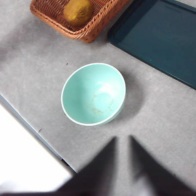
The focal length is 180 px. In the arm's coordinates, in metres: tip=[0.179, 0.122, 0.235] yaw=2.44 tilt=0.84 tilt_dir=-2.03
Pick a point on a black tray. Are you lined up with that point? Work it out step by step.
Black tray: at (180, 43)
Where the gripper would land if it went straight down: (153, 166)
Gap right in the image ≈ 0.072 m
Gap up in the image ≈ 0.239 m
Image right, in the arm's axes = (cos(yaw), sin(yaw)) = (cos(2.44), sin(2.44)) = (-0.764, 0.645)
Image up, in the arm's axes = (-sin(yaw), cos(yaw)) = (-0.645, -0.764)
Move = gap right × image right + gap up × image up = 0.072 × (-0.764, 0.645) + 0.239 × (-0.645, -0.764) = (-0.209, -0.136) m
Target = tip + move = (0.179, 0.122) + (-0.209, -0.136) = (-0.030, -0.014) m
Length of the move = √((-0.209)² + (-0.136)²) = 0.249 m
Lined up (within 0.02 m)? 0.249 ≥ 0.02, so no
